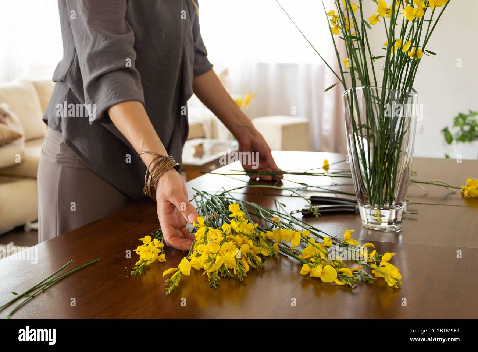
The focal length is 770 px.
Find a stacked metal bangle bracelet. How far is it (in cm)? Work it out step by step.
Pixel: (156, 171)
Edges: (146, 195), (162, 155)
Apparent size = √((162 - 146)² + (195 - 155)²) = 43 px
True size ≈ 8.4 cm
Distance = focal length · true size / apparent size = 770 · 8.4 / 43 = 150.4 cm
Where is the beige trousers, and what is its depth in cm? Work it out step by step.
Pixel: (70, 190)
Edges: (46, 133), (87, 223)
Apparent size = √((87 - 46)² + (223 - 133)²) = 99 px
True size ≈ 23.2 cm
Distance = focal length · true size / apparent size = 770 · 23.2 / 99 = 180.4 cm
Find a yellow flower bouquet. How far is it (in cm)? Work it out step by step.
Pixel: (263, 239)
Edges: (141, 239), (389, 258)
Apparent size = √((389 - 141)² + (258 - 239)²) = 249 px
True size ≈ 43.4 cm
Distance = focal length · true size / apparent size = 770 · 43.4 / 249 = 134.2 cm
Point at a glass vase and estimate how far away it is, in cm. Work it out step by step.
Pixel: (381, 151)
Edges: (379, 87), (382, 229)
Apparent size = √((382 - 379)² + (229 - 87)²) = 142 px
True size ≈ 27.5 cm
Distance = focal length · true size / apparent size = 770 · 27.5 / 142 = 149.1 cm
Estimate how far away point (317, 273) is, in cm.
128.9
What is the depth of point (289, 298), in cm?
123.6
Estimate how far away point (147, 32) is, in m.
1.81
